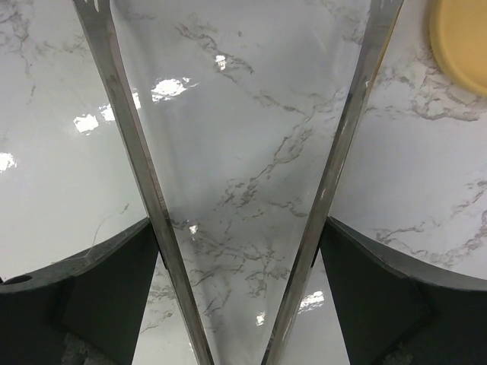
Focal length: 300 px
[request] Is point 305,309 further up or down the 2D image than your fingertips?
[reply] Down.
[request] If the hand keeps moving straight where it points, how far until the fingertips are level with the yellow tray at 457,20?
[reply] 62 mm.
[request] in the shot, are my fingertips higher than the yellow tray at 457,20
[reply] No.
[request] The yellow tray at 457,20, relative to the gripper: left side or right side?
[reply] Right.
